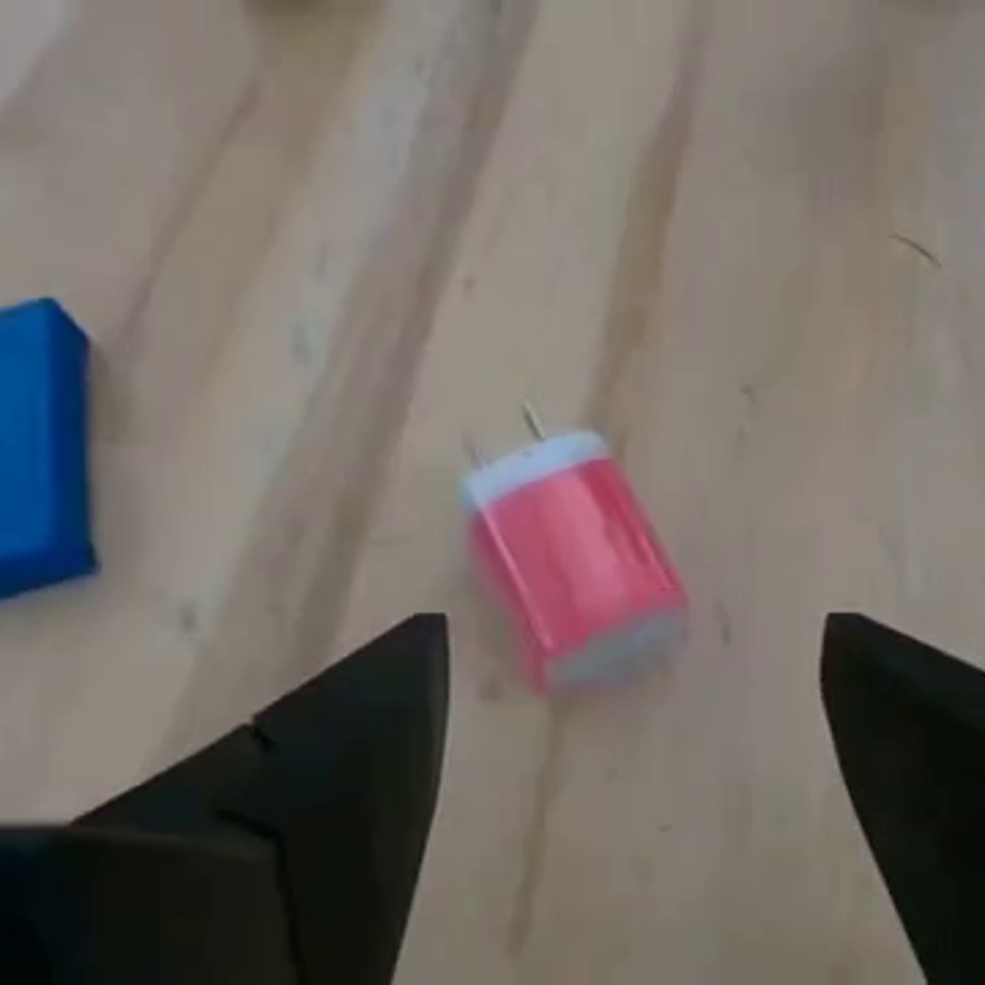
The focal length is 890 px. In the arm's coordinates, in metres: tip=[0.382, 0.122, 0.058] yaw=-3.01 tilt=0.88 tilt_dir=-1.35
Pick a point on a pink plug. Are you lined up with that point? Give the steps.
Pink plug: pixel (575, 559)
Going straight down, the gripper lands at: (643, 752)
Error right in the image ≈ -0.009 m
Error up in the image ≈ 0.023 m
Image right, in the arm's axes = (cos(yaw), sin(yaw)) = (cos(-3.01), sin(-3.01)) = (-0.991, -0.131)
Image up, in the arm's axes = (-sin(yaw), cos(yaw)) = (0.131, -0.991)
Move = error right × image right + error up × image up = -0.009 × (-0.991, -0.131) + 0.023 × (0.131, -0.991) = (0.012, -0.022) m
Goal = tip + move = (0.382, 0.122) + (0.012, -0.022) = (0.394, 0.100) m
Distance to move = √(0.012² + (-0.022)²) = 0.025 m
Lined up (within 0.02 m)? 0.025 ≥ 0.02, so no
